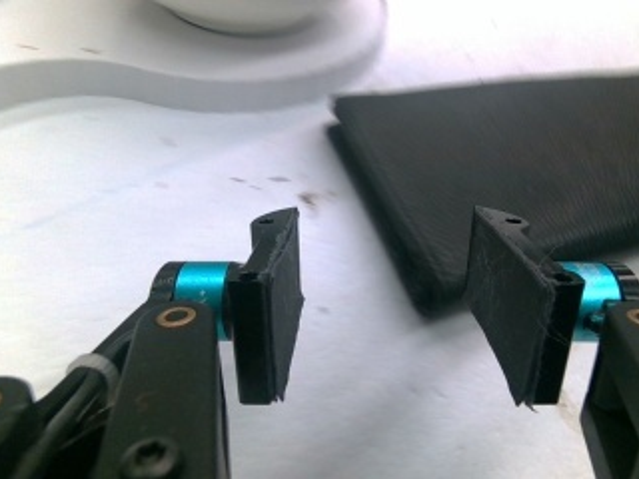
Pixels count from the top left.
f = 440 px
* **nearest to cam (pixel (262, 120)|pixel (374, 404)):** pixel (374, 404)
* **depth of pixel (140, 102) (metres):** 0.178
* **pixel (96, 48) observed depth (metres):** 0.173
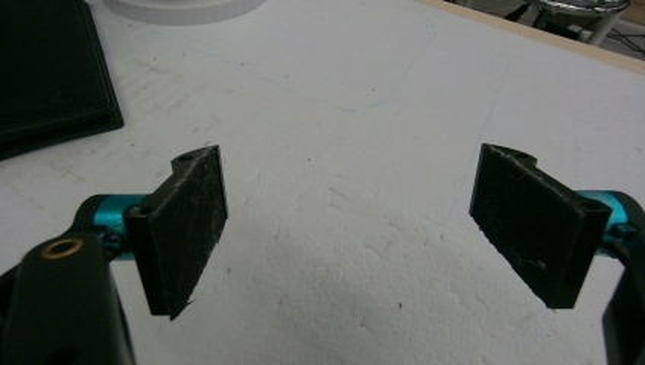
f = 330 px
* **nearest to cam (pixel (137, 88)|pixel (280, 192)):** pixel (280, 192)
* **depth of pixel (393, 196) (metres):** 0.188
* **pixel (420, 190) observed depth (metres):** 0.192
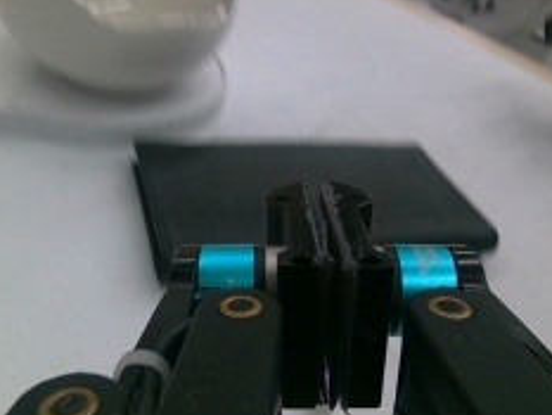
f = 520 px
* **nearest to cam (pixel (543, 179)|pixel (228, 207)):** pixel (228, 207)
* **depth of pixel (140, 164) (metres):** 0.263
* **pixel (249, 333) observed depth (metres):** 0.069
